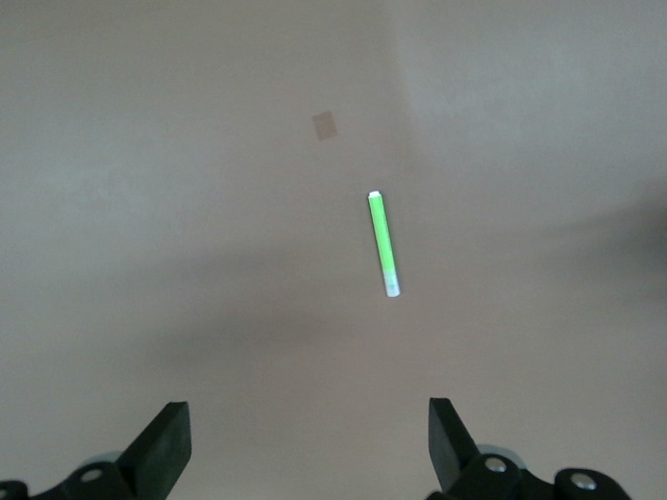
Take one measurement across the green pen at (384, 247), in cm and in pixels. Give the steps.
Real span ≈ 13.5 cm
Edge pixels: (373, 191), (394, 296)
Span in the image = √((394 − 373)² + (296 − 191)²) = 107 px
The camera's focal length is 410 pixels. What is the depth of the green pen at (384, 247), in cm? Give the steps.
Depth = focal length × real span / span in the image = 410 × 13.5 / 107 = 51.7 cm
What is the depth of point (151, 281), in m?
0.534
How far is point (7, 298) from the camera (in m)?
0.552
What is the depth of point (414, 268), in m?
0.507
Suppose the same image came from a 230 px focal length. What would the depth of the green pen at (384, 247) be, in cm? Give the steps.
Depth = focal length × real span / span in the image = 230 × 13.5 / 107 = 29.0 cm
